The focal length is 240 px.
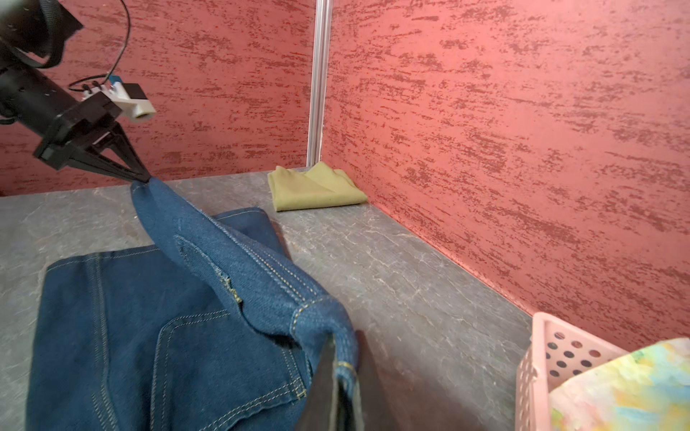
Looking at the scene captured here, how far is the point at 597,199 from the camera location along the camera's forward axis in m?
0.314

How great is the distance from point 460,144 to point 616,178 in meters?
0.206

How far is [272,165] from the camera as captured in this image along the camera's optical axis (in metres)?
0.813

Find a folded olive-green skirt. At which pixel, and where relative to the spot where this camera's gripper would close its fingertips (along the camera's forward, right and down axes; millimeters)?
(313, 189), offset (499, -67, -101)

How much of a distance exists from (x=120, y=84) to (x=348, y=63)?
0.504 meters

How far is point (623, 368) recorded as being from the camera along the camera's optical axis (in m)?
0.212

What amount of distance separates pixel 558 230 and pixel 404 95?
1.189ft

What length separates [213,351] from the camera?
0.258 m

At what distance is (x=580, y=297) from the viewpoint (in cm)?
34.6

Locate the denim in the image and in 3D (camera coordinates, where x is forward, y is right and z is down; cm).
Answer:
[130,336], at (26.1, -22.8, 12.7)

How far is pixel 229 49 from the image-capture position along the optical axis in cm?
61.1

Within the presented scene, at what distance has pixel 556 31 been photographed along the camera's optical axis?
31.7cm

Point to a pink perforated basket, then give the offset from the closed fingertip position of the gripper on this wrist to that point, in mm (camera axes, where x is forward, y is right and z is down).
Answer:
(541, 358), offset (124, 183, 74)

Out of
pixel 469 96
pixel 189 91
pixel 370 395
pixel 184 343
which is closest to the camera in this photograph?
pixel 370 395

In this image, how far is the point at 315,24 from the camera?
702 millimetres

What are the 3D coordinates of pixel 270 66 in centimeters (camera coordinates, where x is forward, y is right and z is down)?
(68.2, -19.7, -38.1)

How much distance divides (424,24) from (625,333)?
21.54 inches

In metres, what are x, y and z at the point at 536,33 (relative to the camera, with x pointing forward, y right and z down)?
(0.333, 0.271, -0.229)

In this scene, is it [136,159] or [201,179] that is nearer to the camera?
[136,159]

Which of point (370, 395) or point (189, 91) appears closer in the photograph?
point (370, 395)
